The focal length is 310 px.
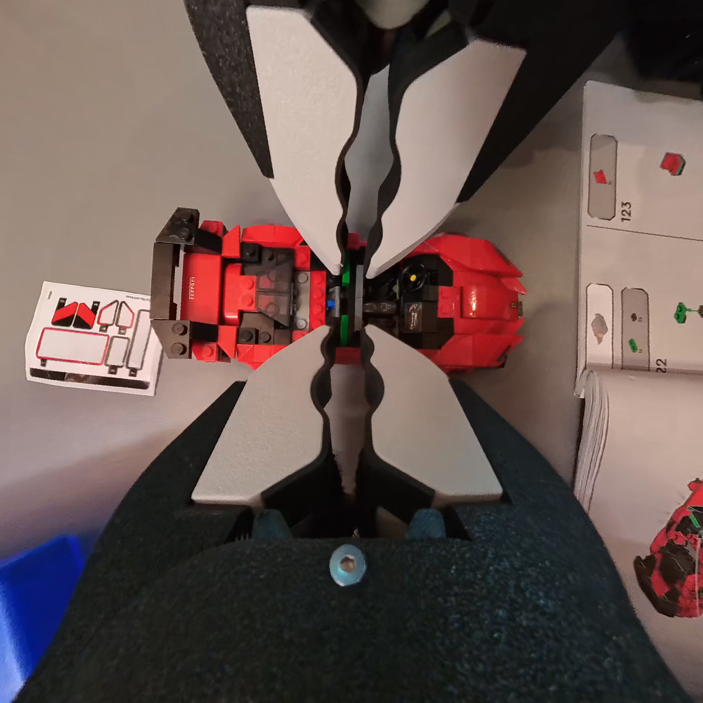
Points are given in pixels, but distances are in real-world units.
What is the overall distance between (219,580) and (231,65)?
0.112 metres

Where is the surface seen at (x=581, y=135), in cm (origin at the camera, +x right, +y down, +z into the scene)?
(14.3, -13.3, 19.3)

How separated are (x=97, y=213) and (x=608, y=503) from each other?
321 mm

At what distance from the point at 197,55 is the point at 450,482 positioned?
254 millimetres

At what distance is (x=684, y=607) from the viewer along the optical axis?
17.1cm

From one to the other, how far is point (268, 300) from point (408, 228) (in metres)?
0.069

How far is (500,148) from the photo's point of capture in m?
0.090

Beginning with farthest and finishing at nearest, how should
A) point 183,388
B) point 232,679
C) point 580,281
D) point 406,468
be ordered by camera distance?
point 580,281 → point 183,388 → point 406,468 → point 232,679

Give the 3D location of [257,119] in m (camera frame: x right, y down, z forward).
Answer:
(-0.027, -0.066, 0.088)

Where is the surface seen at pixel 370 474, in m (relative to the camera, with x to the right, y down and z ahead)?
(0.005, 0.030, 0.074)

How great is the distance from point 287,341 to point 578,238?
18.4 centimetres

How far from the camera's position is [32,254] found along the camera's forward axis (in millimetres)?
164

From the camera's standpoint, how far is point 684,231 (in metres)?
0.192

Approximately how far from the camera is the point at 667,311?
187 millimetres

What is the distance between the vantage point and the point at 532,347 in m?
0.182

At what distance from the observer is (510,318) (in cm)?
15.9

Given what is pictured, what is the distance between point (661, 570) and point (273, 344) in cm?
24.2

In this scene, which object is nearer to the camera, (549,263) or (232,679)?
(232,679)

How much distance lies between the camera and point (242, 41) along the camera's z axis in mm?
74

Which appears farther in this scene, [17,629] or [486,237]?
[486,237]

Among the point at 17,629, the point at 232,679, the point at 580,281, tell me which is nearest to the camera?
the point at 232,679

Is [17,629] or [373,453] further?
[17,629]

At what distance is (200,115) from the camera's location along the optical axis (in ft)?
0.579
